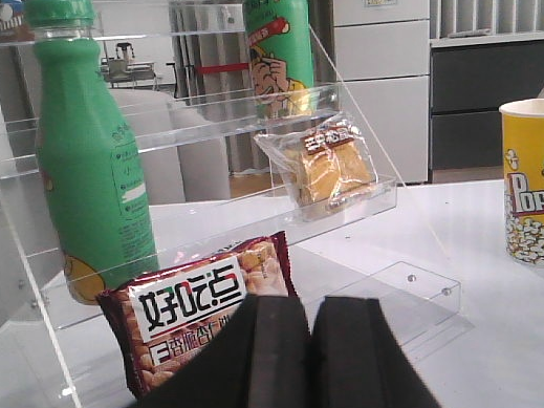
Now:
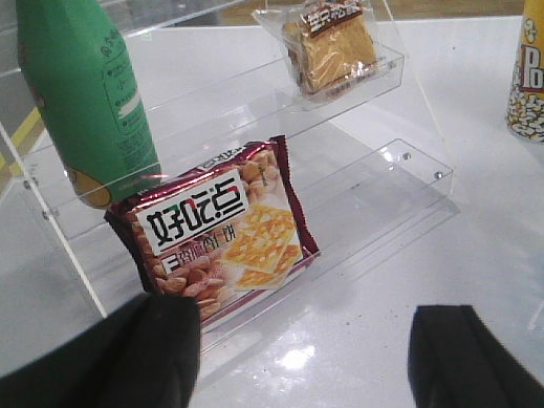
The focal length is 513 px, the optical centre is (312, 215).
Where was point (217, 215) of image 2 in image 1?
[213, 303]
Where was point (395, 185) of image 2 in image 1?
[403, 307]
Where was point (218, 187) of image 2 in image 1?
[216, 272]
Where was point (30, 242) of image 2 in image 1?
[13, 376]
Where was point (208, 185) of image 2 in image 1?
[205, 269]
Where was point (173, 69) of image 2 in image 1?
[182, 231]
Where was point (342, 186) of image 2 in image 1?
hidden
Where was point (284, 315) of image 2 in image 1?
out of view
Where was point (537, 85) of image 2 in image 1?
[529, 208]
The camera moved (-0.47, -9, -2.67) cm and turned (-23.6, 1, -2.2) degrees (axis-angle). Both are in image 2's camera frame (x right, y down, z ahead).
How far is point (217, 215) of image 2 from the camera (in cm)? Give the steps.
In image 1: (213, 303)
Lens distortion: small
With the camera's turn undone = (213, 303) rotated by (23.6, -1, 2.2) degrees = (203, 84)
Disparity in y = 84 - 215 = -131 px
Pixels from centre = 84 - 215 = -131 px
Depth = (focal length * move down - pixels from centre * move ahead) / disparity = (513 * (-9) - (-131) * (-2.67)) / (-131) = (-4617 - 349.77) / (-131) = -4966.77 / (-131) = 37.9 cm
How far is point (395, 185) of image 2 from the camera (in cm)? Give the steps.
In image 1: (403, 307)
Lens distortion: small
With the camera's turn undone = (403, 307) rotated by (23.6, -1, 2.2) degrees = (395, 96)
Disparity in y = 96 - 185 = -89 px
Pixels from centre = 96 - 215 = -119 px
Depth = (focal length * move down - pixels from centre * move ahead) / disparity = (513 * (-9) - (-119) * (-2.67)) / (-89) = (-4617 - 317.73) / (-89) = -4934.73 / (-89) = 55.4 cm
